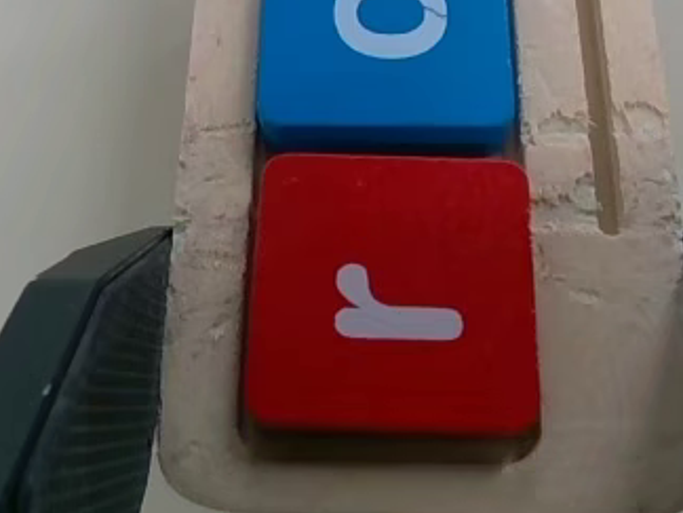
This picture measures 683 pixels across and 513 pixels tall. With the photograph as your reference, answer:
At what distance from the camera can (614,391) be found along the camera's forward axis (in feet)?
0.302

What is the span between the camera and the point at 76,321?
0.243 ft

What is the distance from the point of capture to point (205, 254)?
0.313 ft

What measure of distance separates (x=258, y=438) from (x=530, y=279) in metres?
0.033

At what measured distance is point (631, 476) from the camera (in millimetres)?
89

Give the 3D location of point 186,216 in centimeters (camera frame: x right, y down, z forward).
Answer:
(-1.8, -0.5, 9.8)

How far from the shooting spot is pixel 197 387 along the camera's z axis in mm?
92

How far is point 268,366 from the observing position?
0.086 metres

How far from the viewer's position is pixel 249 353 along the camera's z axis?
8.6cm

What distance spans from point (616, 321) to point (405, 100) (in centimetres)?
3.5

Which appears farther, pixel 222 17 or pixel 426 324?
pixel 222 17

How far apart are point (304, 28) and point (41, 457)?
0.060 meters

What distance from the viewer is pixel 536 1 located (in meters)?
0.106

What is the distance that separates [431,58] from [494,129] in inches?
0.47

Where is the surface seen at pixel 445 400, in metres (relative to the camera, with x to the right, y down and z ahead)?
(0.010, 0.014, 0.083)

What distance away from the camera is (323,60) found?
0.099 meters

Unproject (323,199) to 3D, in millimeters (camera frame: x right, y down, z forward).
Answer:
(-2, -6, 92)

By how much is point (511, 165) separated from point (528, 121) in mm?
10
